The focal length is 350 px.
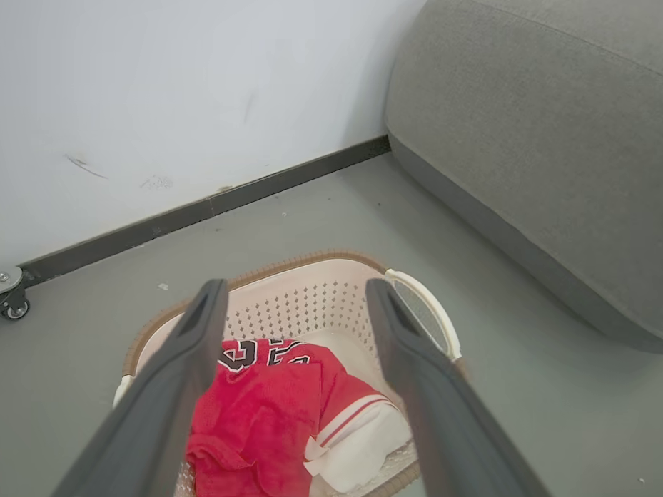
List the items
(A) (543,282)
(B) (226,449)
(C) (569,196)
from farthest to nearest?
(A) (543,282) > (C) (569,196) > (B) (226,449)

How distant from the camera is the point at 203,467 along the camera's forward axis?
1.050ft

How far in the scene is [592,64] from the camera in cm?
35.6

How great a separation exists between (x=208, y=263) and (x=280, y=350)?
0.706 feet

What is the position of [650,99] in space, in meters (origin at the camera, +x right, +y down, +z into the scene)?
(0.295, -0.138, 0.327)

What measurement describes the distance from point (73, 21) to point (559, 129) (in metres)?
0.543

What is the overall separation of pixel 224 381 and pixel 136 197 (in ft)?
1.112

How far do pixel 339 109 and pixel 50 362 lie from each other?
1.988 feet

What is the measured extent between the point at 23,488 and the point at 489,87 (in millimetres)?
726

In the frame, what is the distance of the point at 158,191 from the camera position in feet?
1.798

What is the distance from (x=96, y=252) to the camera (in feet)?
1.817

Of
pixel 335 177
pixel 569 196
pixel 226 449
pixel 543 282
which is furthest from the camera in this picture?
pixel 335 177

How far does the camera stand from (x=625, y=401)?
0.463 m

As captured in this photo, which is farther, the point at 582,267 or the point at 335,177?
the point at 335,177

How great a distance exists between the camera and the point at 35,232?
0.474 meters

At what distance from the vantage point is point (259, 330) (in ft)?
1.421

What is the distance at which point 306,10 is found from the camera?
473mm

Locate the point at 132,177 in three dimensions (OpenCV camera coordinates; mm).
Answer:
(-303, -107, 505)

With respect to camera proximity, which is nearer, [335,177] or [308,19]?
[308,19]

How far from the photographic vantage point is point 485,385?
466 millimetres

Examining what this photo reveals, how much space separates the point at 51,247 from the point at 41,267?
0.139 feet

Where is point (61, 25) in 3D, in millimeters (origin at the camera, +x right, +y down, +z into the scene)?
(-291, -242, 337)
